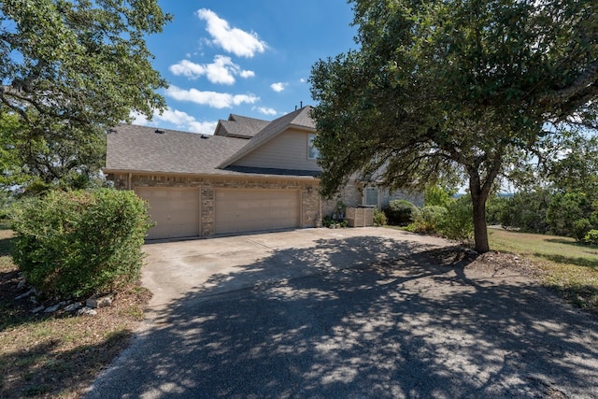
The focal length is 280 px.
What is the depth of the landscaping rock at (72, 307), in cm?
477.0
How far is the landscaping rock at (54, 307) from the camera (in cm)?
482.8
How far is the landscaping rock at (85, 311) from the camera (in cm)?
465.6
